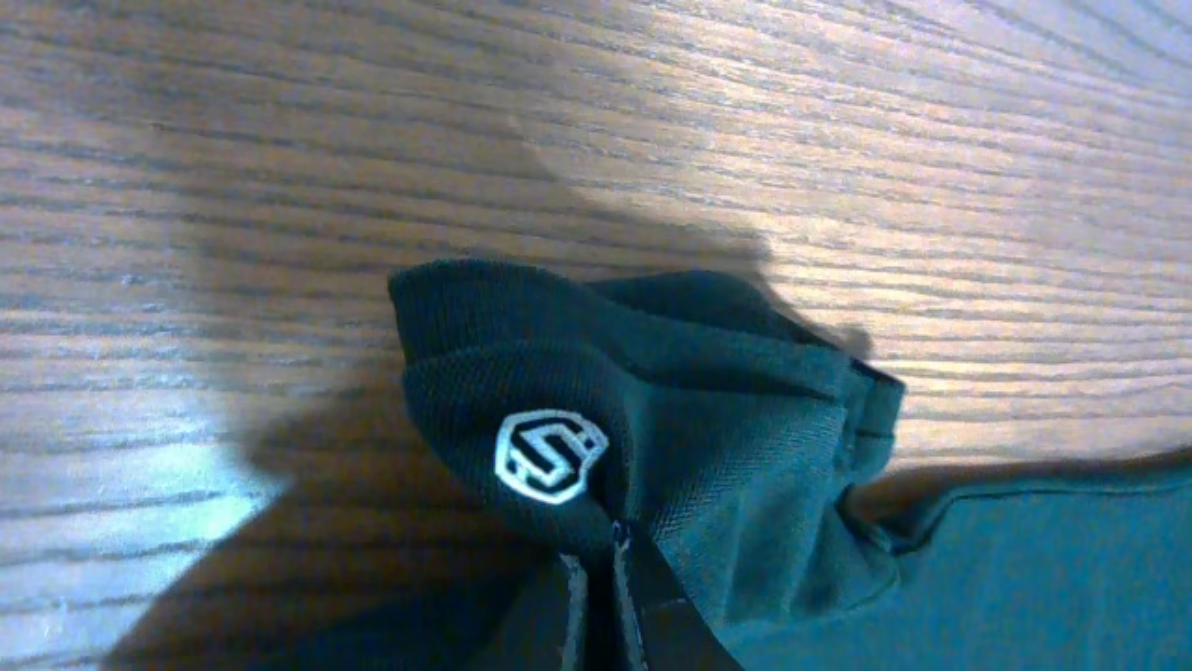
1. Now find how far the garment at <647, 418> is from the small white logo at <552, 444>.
3.5 centimeters
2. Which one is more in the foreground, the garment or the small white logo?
The small white logo
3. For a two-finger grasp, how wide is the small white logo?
1.5 centimeters
